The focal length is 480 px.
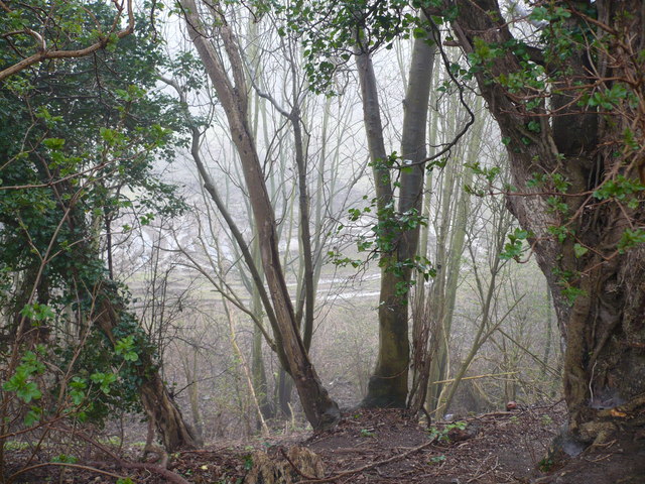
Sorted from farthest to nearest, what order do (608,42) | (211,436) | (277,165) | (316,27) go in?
(277,165) → (211,436) → (316,27) → (608,42)

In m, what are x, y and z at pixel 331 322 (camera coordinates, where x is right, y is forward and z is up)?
(0.27, 14.94, -2.50)

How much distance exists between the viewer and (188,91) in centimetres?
680

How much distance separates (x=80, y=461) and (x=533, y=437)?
13.2ft

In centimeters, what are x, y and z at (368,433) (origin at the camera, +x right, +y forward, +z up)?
(46, 478, -190)

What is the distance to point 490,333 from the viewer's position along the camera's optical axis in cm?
686

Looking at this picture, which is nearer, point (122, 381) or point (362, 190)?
point (122, 381)

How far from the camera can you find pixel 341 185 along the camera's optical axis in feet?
50.4

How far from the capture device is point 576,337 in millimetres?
2723

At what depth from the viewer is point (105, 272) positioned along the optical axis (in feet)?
17.6

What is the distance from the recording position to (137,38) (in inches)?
231

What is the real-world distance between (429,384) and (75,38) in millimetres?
7681

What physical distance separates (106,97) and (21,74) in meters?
1.15

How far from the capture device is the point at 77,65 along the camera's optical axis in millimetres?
5578

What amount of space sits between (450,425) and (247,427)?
7235 millimetres

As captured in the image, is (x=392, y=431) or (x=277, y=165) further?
(x=277, y=165)

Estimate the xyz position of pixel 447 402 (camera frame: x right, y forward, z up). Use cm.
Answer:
(213, 812, -272)

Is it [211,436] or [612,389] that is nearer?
[612,389]

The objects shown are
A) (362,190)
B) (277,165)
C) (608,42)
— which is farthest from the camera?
(362,190)

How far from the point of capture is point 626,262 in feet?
8.06

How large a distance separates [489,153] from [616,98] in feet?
29.6

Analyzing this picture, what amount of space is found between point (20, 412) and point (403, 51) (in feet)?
35.8

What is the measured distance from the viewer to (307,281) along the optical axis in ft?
17.9
